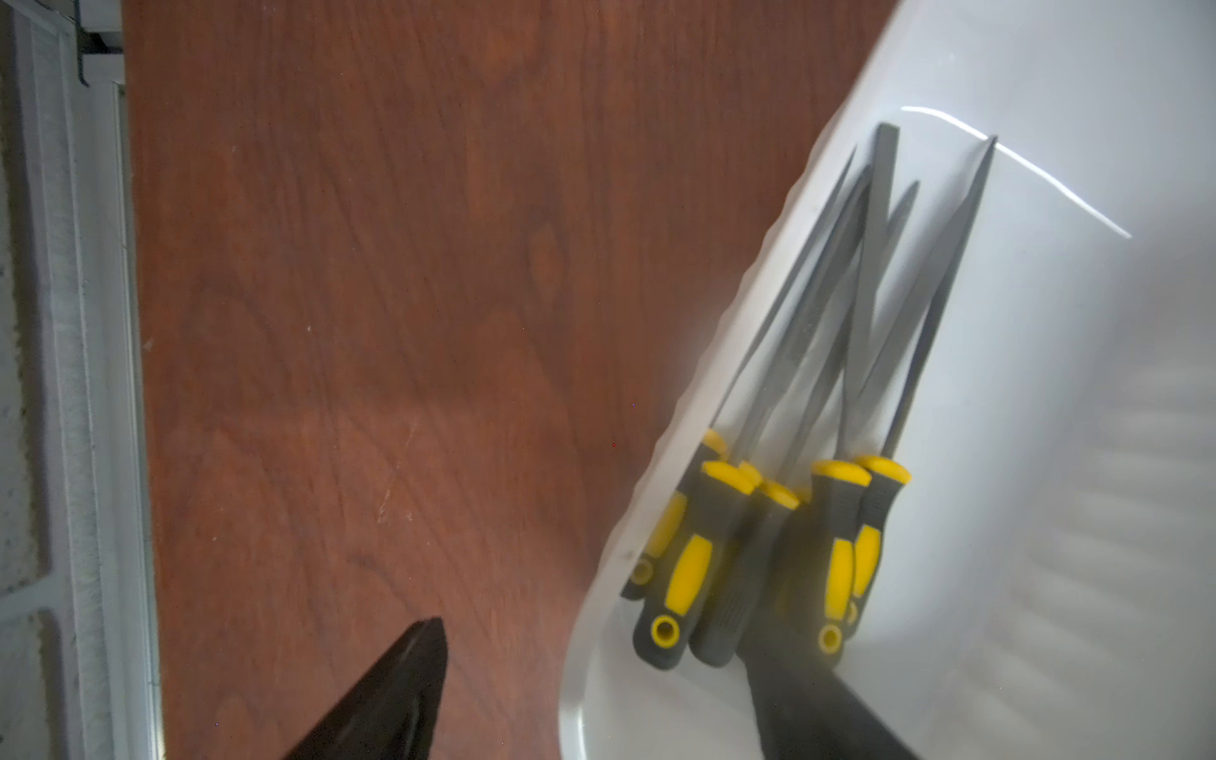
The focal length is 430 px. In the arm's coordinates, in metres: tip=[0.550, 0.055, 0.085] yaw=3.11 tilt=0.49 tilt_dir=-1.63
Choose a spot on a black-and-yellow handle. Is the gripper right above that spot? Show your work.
Black-and-yellow handle: pixel (677, 589)
Where the gripper would land: (600, 527)
Gap right in the image ≈ 0.025 m
Gap up in the image ≈ -0.012 m
Image right, in the arm's axes = (cos(yaw), sin(yaw)) = (cos(3.11), sin(3.11)) = (-1.000, 0.032)
Image up, in the arm's axes = (-sin(yaw), cos(yaw)) = (-0.032, -1.000)
Move = gap right × image right + gap up × image up = 0.025 × (-1.000, 0.032) + (-0.012) × (-0.032, -1.000) = (-0.025, 0.013) m
New position = tip + move = (0.550, 0.055) + (-0.025, 0.013) = (0.525, 0.068) m
Length of the move = √((-0.025)² + 0.013²) = 0.028 m
Lined up (within 0.02 m)? 0.028 ≥ 0.02, so no
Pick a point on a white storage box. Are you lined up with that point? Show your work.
White storage box: pixel (1036, 639)
Where the gripper would land: (600, 527)
Gap right in the image ≈ 0.166 m
Gap up in the image ≈ -0.039 m
Image right, in the arm's axes = (cos(yaw), sin(yaw)) = (cos(3.11), sin(3.11)) = (-1.000, 0.032)
Image up, in the arm's axes = (-sin(yaw), cos(yaw)) = (-0.032, -1.000)
Move = gap right × image right + gap up × image up = 0.166 × (-1.000, 0.032) + (-0.039) × (-0.032, -1.000) = (-0.165, 0.044) m
New position = tip + move = (0.550, 0.055) + (-0.165, 0.044) = (0.385, 0.099) m
Length of the move = √((-0.165)² + 0.044²) = 0.171 m
Lined up (within 0.02 m)? 0.171 ≥ 0.02, so no
